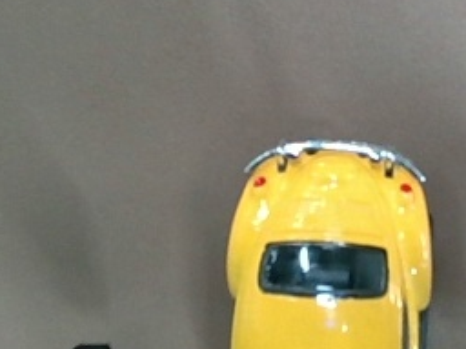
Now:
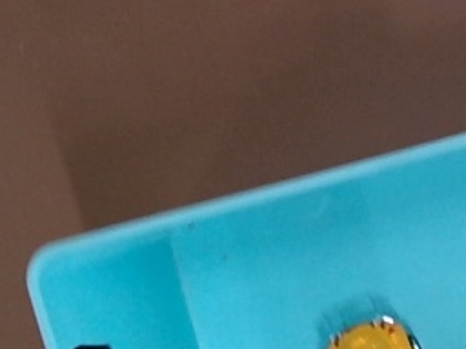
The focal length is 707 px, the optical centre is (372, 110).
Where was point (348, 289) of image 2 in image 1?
out of view
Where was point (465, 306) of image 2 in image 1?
out of view
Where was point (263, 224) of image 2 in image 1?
out of view
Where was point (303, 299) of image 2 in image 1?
out of view
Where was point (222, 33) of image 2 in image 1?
out of view
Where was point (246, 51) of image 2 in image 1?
out of view
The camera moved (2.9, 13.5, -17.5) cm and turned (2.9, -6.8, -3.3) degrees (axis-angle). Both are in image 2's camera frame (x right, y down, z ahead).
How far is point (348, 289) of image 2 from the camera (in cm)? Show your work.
Same point in image 1: out of view, so can't triangulate
Depth: about 35.0 cm
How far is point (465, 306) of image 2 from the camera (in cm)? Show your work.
Same point in image 1: out of view, so can't triangulate
Depth: about 34.3 cm
